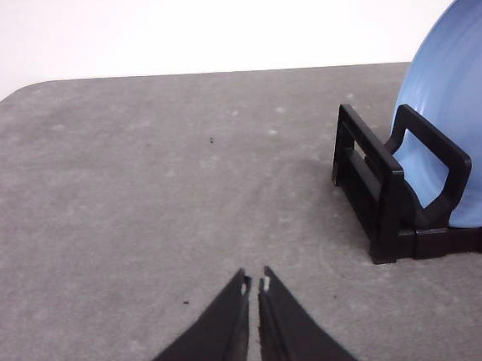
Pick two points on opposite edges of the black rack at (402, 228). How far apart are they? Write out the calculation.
Physical size ≈ 12.3 cm
Opposite edges: (411, 108), (427, 258)
Size in the image = √((427 - 411)² + (258 - 108)²) = 151 px
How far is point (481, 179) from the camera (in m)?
0.29
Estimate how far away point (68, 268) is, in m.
0.29
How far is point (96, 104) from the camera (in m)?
0.58
